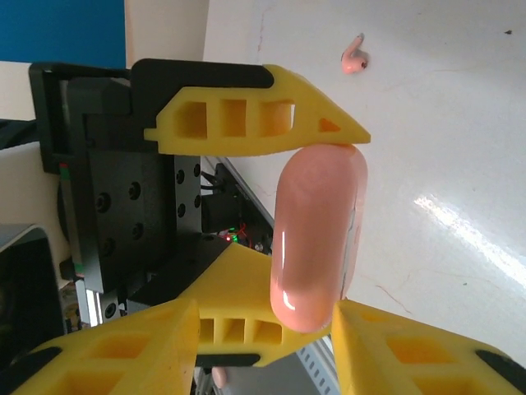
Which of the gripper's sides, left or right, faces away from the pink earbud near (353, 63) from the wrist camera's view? Left
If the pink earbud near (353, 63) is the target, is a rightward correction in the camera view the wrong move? No
